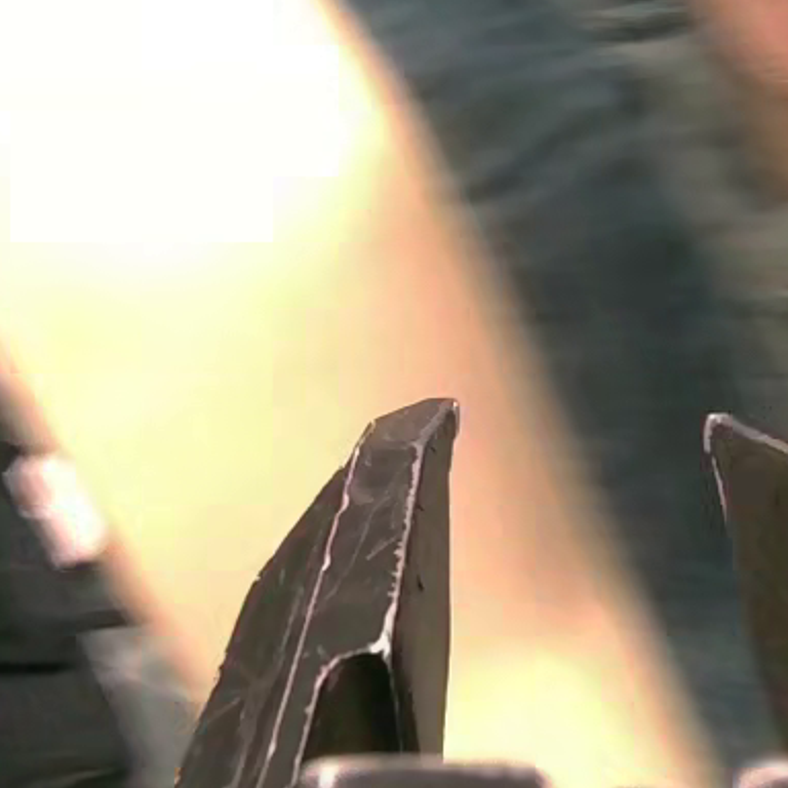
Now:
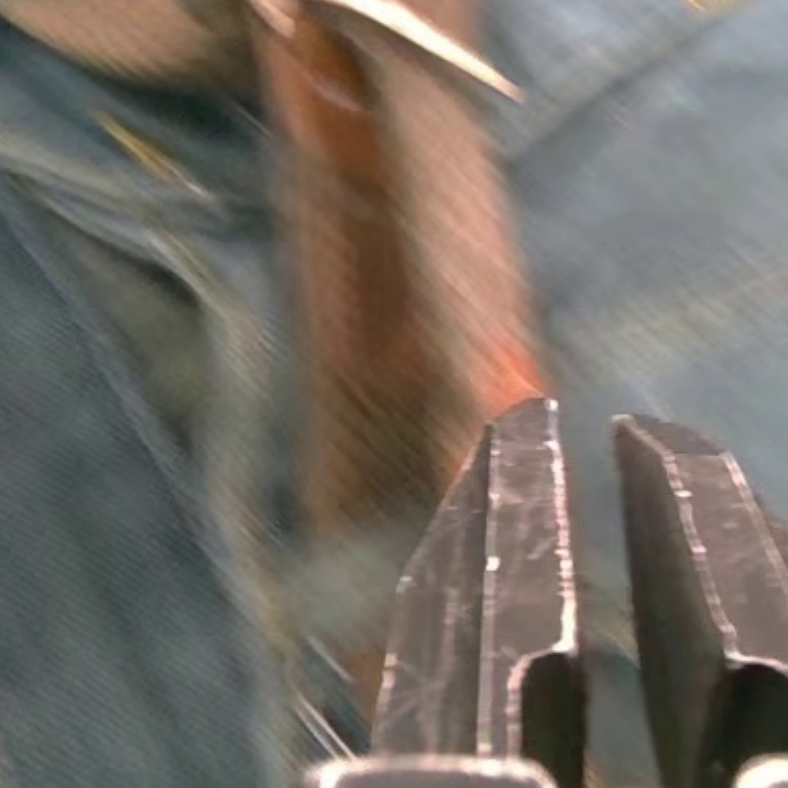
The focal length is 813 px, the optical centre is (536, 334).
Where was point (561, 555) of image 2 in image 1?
on the gripper
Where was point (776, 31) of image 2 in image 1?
out of view
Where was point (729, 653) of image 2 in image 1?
on the gripper
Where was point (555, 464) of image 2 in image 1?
on the gripper
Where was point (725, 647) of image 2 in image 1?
on the gripper
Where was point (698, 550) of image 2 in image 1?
on the gripper
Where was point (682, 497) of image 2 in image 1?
on the gripper
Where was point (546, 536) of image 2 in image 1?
on the gripper
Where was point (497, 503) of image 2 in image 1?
on the gripper
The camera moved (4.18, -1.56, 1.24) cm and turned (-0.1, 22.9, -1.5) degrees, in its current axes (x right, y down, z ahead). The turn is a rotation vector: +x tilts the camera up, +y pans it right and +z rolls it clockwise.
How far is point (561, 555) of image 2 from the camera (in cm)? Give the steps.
Same point in image 1: it moves with the camera, so can't triangulate
Estimated depth ≈ 6.8 cm
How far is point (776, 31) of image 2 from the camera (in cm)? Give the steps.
Same point in image 1: out of view, so can't triangulate
Estimated depth ≈ 22.0 cm
